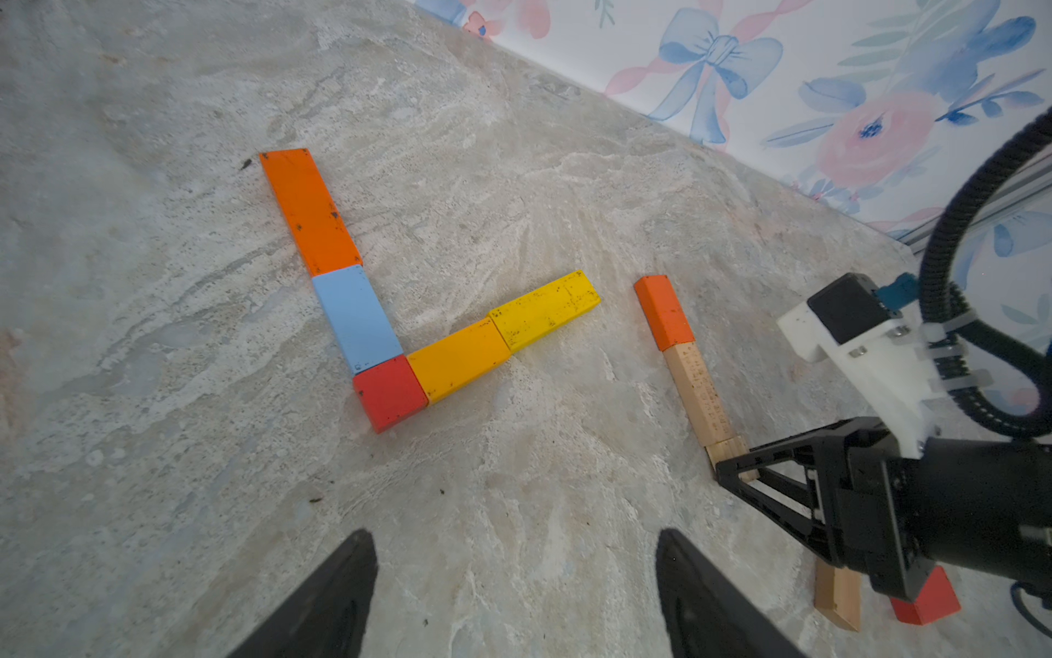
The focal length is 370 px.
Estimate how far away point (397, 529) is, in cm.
18.9
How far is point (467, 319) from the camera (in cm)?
25.1
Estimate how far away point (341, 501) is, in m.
0.185
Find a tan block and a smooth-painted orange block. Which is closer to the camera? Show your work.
Tan block: pixel (838, 583), depth: about 26.3 cm
Smooth-painted orange block: pixel (326, 248), depth: about 21.9 cm
Compare the depths: 21.9 < 26.3
Answer: smooth-painted orange block
